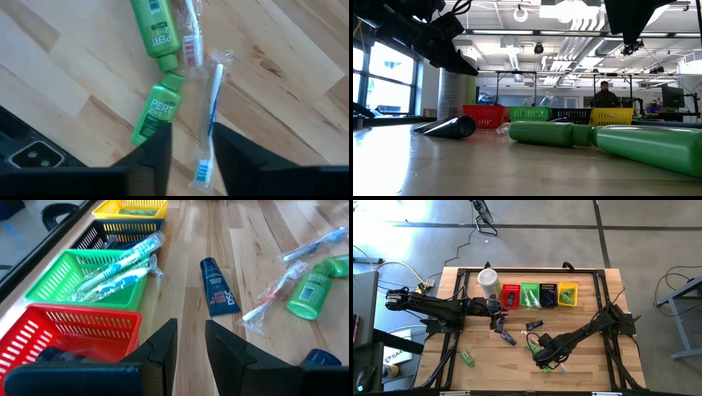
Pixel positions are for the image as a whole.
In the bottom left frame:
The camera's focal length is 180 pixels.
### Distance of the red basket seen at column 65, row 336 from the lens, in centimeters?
The red basket seen at column 65, row 336 has a depth from the camera of 24.9 cm.

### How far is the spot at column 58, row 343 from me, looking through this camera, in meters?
Along the camera's viewing axis, the spot at column 58, row 343 is 0.242 m out.

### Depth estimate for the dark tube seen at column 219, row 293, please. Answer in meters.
The camera is separated from the dark tube seen at column 219, row 293 by 0.271 m.

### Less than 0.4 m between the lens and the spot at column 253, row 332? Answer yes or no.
yes

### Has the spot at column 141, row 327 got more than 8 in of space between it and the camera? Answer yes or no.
yes

